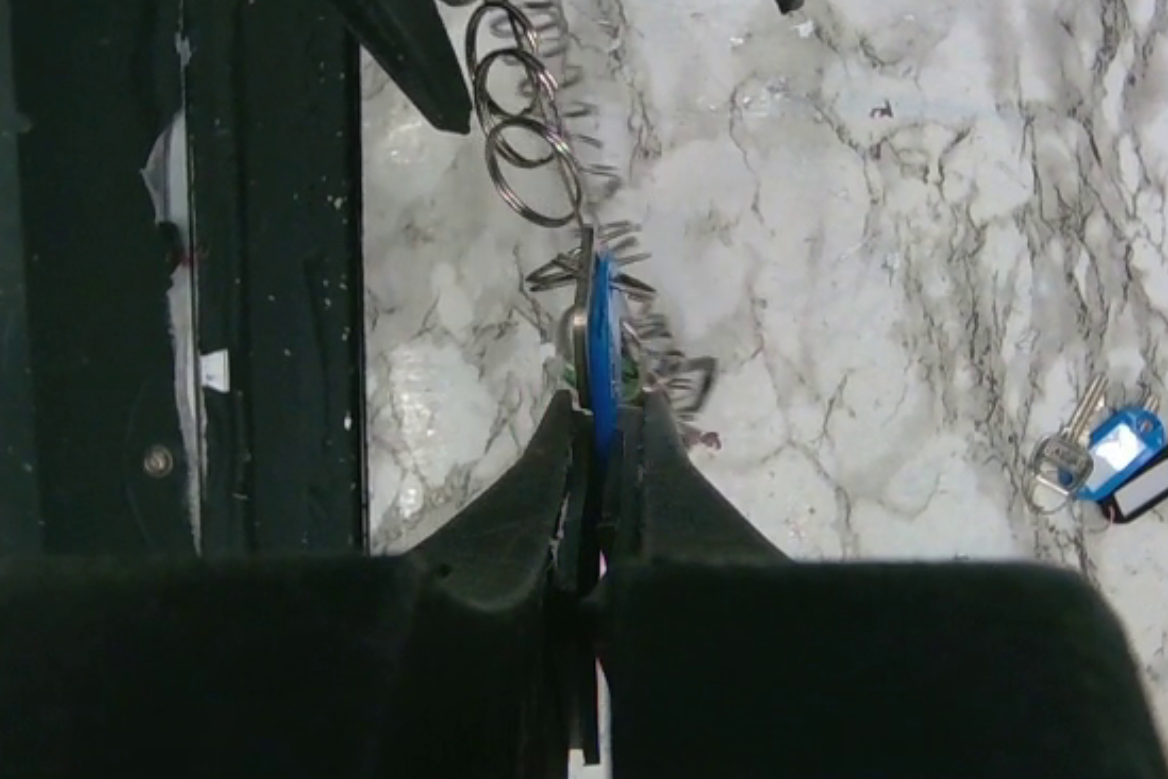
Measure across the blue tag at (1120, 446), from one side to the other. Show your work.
Actual span ~ 3.8 cm
Edge pixels: (1089, 474), (1156, 415)
Apparent span = sqrt((1156 - 1089)**2 + (474 - 415)**2) = 89 px
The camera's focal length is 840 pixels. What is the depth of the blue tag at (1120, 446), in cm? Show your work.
Distance = focal length * actual span / apparent span = 840 * 3.8 / 89 = 35.9 cm
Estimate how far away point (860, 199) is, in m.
0.342
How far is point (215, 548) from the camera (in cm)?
33.3
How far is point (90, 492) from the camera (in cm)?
32.7
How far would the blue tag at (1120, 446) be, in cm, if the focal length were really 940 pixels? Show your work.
Distance = focal length * actual span / apparent span = 940 * 3.8 / 89 = 40.1 cm
